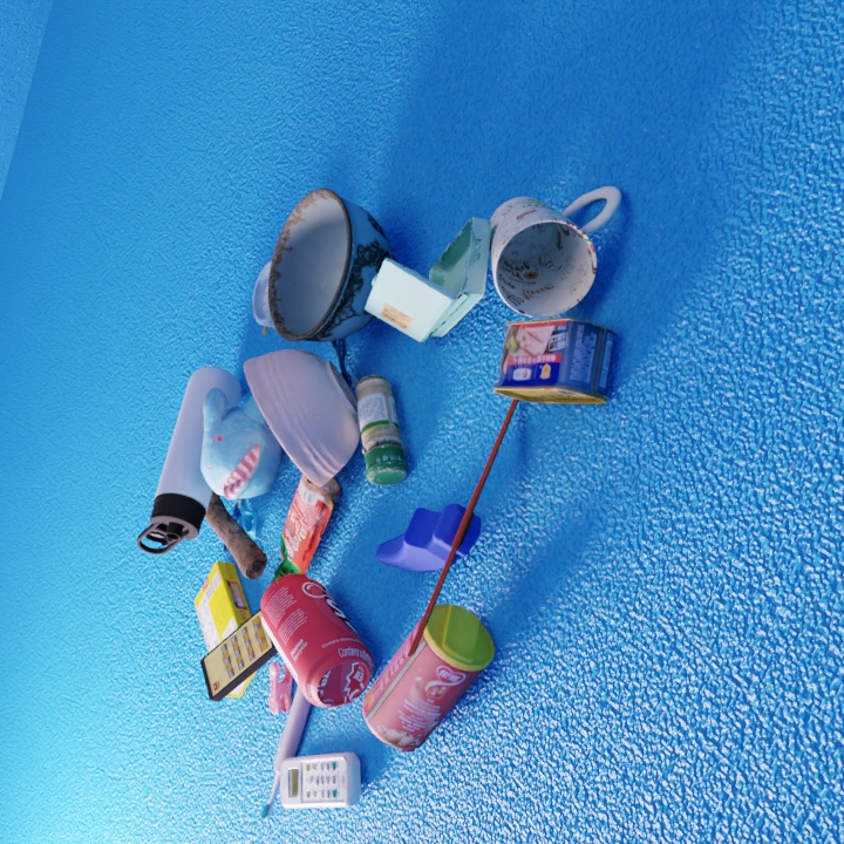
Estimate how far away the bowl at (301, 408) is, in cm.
110.6
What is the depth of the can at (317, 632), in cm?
107.1
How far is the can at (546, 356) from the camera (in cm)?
85.8
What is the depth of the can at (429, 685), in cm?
91.8
